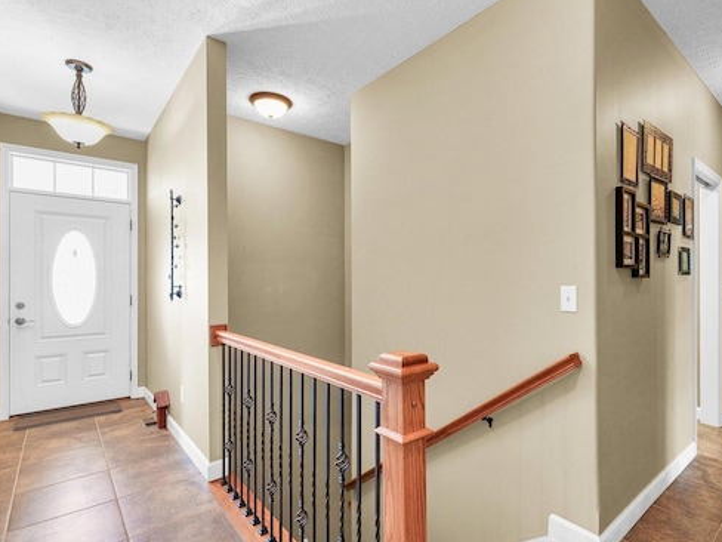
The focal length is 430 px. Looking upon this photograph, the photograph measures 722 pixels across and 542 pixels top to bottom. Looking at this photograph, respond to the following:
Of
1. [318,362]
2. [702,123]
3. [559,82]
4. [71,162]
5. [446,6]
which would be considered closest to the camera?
[318,362]

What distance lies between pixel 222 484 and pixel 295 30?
9.15 feet

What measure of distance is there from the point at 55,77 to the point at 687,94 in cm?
452

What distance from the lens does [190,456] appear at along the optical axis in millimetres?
2951

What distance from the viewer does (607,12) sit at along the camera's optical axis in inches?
75.5

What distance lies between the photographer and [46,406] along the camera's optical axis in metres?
4.14

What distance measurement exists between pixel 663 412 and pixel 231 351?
8.53 ft

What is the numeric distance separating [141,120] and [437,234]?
10.3ft

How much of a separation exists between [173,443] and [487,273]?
2599 mm

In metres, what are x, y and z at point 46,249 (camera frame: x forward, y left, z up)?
(4.17, 2.91, 0.20)

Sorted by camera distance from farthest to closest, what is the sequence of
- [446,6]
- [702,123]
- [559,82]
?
[702,123] → [446,6] → [559,82]

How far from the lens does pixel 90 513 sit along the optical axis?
2.34m

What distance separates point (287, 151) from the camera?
4.39 meters

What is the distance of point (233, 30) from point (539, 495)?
123 inches

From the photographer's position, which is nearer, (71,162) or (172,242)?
(172,242)

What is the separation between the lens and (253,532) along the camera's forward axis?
6.89 ft

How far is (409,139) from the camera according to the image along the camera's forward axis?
2905mm

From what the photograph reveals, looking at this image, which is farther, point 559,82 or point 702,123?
point 702,123

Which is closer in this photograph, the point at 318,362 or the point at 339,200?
the point at 318,362

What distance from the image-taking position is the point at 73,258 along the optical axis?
14.1ft

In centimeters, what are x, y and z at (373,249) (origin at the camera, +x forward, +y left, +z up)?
(325, -11, 16)

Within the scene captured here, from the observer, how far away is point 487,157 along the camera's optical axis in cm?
232

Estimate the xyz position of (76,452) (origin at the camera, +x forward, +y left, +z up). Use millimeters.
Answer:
(3142, 2005, -1288)
